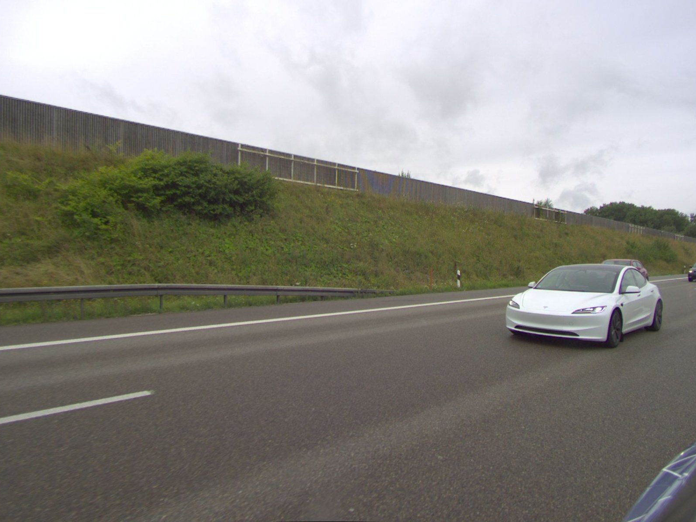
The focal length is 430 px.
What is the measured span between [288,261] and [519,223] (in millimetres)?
34101

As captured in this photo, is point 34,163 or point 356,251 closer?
point 34,163

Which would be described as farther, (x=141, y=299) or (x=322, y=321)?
(x=141, y=299)

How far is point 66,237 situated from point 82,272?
1643 mm

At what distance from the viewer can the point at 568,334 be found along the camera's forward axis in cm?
774

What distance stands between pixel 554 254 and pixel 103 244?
131 ft

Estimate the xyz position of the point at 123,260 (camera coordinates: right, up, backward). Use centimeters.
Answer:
(-817, 3, -1537)

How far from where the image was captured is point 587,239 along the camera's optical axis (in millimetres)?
55198

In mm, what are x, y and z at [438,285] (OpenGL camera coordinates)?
(4433, -1160, -21443)

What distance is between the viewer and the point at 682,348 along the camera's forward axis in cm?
758

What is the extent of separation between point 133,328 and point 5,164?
12.0m

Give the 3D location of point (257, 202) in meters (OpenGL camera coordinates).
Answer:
(-4.80, 2.94, -22.59)

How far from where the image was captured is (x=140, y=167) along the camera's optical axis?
19654 millimetres

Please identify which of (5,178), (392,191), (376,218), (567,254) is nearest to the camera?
(5,178)

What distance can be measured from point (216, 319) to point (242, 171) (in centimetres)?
1333

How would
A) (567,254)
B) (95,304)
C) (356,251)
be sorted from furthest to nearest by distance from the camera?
(567,254), (356,251), (95,304)

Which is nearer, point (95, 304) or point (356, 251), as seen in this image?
point (95, 304)

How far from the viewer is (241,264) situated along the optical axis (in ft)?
59.5

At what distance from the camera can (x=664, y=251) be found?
231 feet

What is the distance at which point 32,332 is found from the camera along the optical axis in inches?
323

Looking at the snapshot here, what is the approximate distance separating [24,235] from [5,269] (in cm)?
201

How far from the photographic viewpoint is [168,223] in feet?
59.5

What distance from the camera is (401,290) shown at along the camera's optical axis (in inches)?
744
